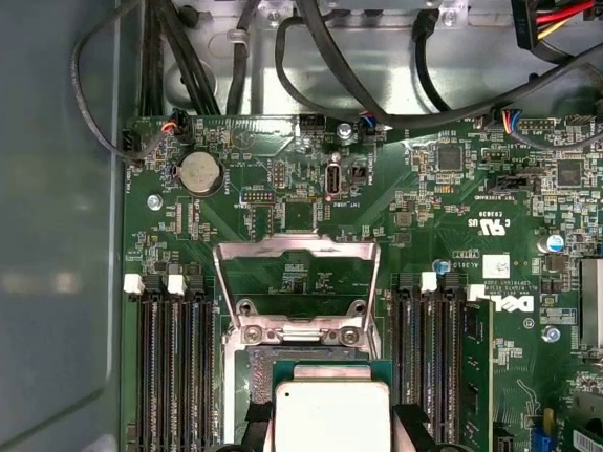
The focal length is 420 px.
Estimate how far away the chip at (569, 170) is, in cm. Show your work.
Real size ~ 1.3 cm
Edges: (569, 159), (569, 186)
Size in pixels = 186 - 159 = 27 px
Distance from the camera = focal length * real size / size in pixels = 420 * 1.3 / 27 = 20.2 cm
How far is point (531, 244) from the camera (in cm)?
20.1
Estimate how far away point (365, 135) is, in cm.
20.4
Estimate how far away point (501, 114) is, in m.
0.187
